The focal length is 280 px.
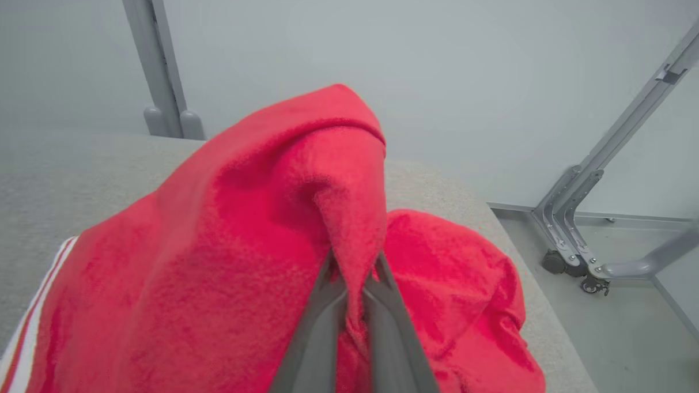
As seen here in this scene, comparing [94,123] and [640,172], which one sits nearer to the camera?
[94,123]

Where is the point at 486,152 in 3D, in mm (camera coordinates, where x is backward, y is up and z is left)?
(-744, 114, -352)

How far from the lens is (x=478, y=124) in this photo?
0.691m

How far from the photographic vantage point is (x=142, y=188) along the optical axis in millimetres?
258

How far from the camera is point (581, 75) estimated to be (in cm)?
63.3

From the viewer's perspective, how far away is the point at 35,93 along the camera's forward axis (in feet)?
1.806

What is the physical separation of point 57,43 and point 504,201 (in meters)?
1.107

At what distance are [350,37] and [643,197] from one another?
109.0 cm

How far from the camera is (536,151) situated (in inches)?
29.77

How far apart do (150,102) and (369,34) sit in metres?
0.469

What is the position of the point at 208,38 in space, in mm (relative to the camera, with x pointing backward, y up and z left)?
(-529, 288, 258)

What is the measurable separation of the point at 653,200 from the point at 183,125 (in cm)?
144.5

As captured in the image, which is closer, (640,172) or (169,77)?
(169,77)

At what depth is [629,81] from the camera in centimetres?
64.9

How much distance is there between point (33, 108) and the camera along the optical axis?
56.8 centimetres

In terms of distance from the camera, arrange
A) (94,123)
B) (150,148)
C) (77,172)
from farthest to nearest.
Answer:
(94,123)
(150,148)
(77,172)

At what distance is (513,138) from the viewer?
28.48 inches
